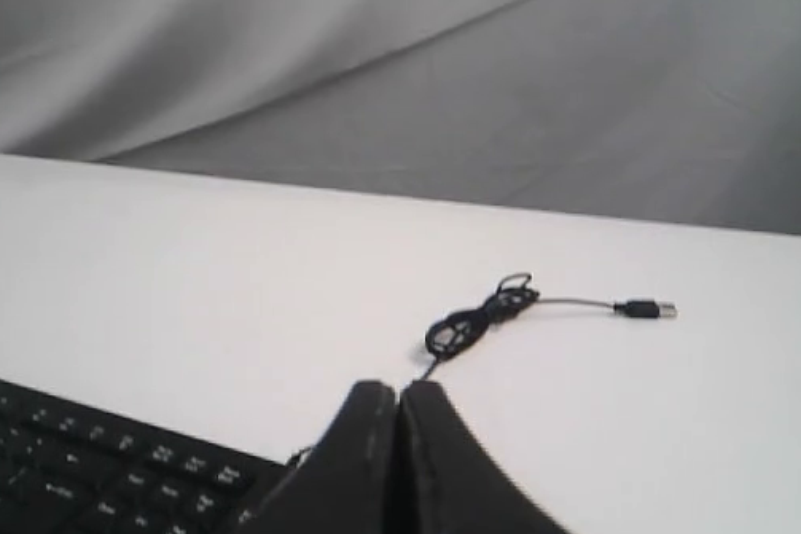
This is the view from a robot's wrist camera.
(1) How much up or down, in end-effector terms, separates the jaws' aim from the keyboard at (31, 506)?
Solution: down by 15.4 centimetres
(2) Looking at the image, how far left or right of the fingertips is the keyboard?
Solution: left by 15.8 centimetres
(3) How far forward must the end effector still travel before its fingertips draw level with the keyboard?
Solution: 19.5 centimetres
